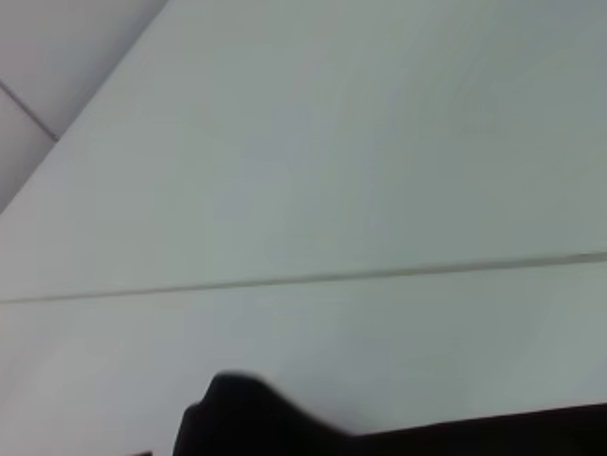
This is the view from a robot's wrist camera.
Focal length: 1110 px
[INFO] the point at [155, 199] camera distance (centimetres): 73.8
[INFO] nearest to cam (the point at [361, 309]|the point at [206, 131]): point at [361, 309]
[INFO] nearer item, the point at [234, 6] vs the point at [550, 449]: point at [550, 449]
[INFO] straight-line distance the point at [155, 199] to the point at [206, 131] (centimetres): 6.2
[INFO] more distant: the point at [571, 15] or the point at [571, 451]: point at [571, 15]
